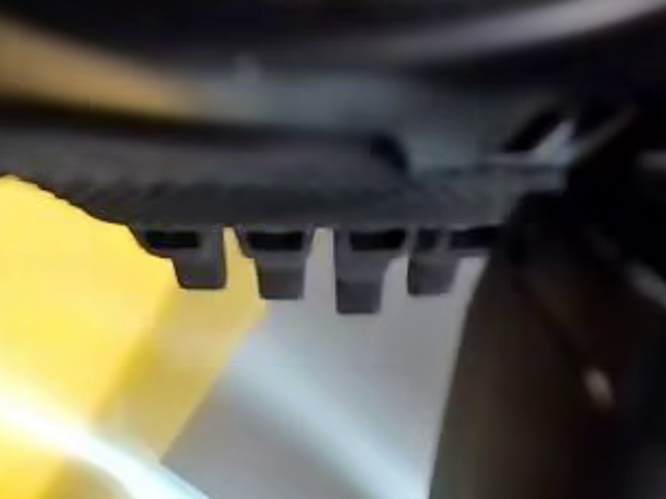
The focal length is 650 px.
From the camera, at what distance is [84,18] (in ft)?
0.16

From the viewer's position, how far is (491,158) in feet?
0.19

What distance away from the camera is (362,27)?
0.165 ft

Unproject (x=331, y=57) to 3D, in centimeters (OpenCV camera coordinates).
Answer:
(0.0, -1.4, 5.1)

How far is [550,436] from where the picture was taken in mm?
53

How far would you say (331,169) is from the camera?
0.197ft

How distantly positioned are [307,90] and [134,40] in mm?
13

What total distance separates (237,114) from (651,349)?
3.6 centimetres

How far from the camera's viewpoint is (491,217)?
69 millimetres

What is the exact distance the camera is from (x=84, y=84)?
0.05 m

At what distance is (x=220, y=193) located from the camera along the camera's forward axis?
6.6 cm

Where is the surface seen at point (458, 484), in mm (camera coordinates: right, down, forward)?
(13, 25, 65)

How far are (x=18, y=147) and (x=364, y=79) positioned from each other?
1.19 inches

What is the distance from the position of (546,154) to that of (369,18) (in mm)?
19

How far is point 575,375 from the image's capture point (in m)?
0.05

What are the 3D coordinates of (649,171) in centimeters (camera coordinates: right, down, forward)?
(2.6, -0.6, 5.5)

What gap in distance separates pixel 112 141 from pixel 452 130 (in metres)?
0.03
